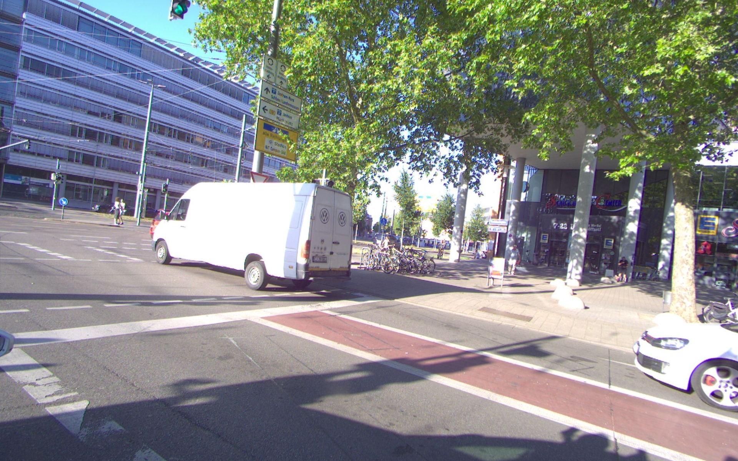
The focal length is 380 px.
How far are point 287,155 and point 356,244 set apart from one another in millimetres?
7288

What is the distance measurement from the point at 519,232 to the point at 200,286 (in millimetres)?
37407

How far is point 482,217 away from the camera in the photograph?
54.0 meters

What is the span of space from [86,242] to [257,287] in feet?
32.0

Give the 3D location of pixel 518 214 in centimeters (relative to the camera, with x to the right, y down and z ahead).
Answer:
(1367, -232, 3506)

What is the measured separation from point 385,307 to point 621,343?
5025mm

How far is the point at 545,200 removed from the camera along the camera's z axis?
38.1m

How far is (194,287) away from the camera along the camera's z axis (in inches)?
333

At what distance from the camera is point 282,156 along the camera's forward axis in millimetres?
15323

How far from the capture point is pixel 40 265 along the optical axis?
8563 mm

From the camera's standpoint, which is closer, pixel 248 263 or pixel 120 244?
pixel 248 263

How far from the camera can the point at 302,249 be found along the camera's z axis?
841 centimetres

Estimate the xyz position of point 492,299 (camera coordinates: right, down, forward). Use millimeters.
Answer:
(3799, 1749, 11859)

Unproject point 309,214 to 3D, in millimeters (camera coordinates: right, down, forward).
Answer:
(-1370, -571, 8446)

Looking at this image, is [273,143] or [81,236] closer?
[273,143]

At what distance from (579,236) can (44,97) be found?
201 ft

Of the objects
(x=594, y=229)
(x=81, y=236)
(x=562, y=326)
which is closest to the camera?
(x=562, y=326)

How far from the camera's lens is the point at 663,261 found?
1249 inches

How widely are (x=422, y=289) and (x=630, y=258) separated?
74.1 ft

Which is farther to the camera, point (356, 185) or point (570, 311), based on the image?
point (356, 185)

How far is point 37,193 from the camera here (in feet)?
162

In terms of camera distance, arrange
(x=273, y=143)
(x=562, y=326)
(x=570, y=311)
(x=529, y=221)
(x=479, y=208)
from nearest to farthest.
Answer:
(x=562, y=326)
(x=570, y=311)
(x=273, y=143)
(x=529, y=221)
(x=479, y=208)

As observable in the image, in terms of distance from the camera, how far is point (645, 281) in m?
30.2
